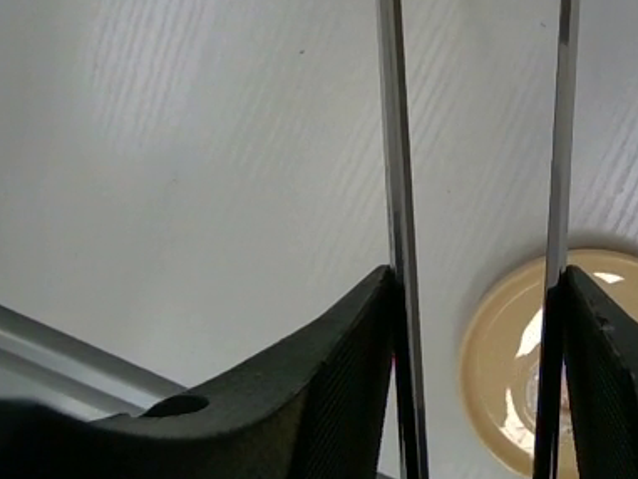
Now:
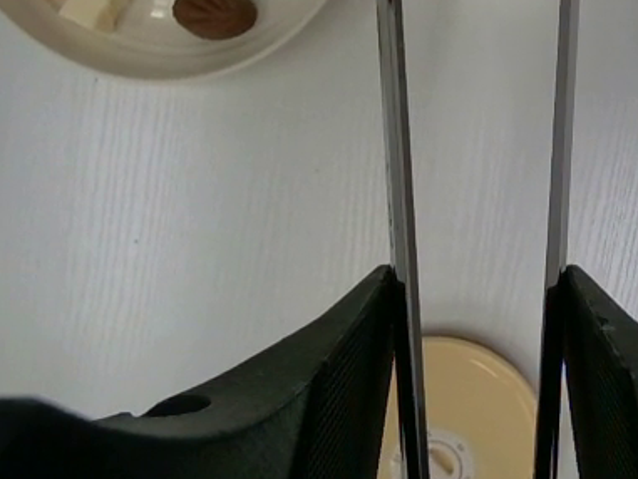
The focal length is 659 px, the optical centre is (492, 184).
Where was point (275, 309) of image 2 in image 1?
[444, 173]
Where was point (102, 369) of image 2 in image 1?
[226, 189]
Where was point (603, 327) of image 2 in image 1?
on the gripper
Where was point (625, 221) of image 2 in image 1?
out of view
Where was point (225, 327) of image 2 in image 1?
[380, 179]
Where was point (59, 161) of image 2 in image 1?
out of view
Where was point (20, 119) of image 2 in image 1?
out of view
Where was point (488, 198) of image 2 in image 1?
out of view
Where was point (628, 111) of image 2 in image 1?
out of view
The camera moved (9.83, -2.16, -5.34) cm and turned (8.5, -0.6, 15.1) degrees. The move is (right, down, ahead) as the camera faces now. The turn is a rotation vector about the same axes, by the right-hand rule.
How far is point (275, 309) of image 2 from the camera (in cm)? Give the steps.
In image 1: (444, 173)
Lens distortion: small
Without the rotation = (444, 173) rotated by (-8.5, 0.6, -15.1) degrees = (462, 282)
Disparity in x = 462 - 275 = 187 px
Pixels from centre = 462 - 492 = -30 px
Depth = (focal length * move right - pixels from centre * move ahead) / disparity = (659 * 9.83 - (-30) * (-5.34)) / 187 = (6477.97 - 160.2) / 187 = 6317.77 / 187 = 33.8 cm
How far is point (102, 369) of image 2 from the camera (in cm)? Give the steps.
In image 1: (226, 189)
Lens distortion: small
Without the rotation = (226, 189) rotated by (-8.5, 0.6, -15.1) degrees = (252, 356)
Disparity in x = 252 - 102 = 150 px
Pixels from centre = 252 - 492 = -240 px
Depth = (focal length * move right - pixels from centre * move ahead) / disparity = (659 * 9.83 - (-240) * (-5.34)) / 150 = (6477.97 - 1281.6) / 150 = 5196.37 / 150 = 34.6 cm
